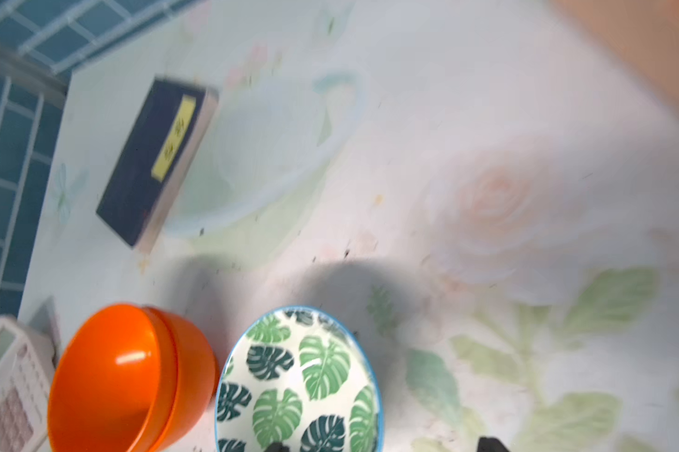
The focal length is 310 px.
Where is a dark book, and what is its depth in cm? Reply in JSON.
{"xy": [175, 115], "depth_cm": 37.7}
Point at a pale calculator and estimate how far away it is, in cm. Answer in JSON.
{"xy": [8, 367], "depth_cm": 39.7}
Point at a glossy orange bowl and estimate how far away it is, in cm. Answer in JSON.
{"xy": [113, 387], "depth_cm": 26.7}
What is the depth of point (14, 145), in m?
0.50
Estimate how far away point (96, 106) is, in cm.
50.2
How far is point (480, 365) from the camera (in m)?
0.20
